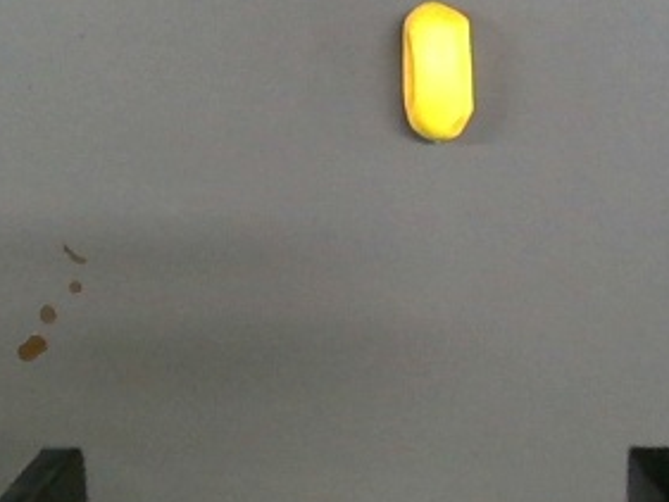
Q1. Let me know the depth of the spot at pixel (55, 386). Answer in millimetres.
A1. 646 millimetres

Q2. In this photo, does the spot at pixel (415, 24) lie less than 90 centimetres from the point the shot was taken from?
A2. Yes

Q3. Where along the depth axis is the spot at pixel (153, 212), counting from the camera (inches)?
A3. 23.9 inches

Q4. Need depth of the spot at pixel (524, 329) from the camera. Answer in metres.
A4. 0.611 metres

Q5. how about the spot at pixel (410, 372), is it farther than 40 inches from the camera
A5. No

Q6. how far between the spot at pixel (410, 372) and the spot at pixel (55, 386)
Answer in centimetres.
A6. 23.9 centimetres

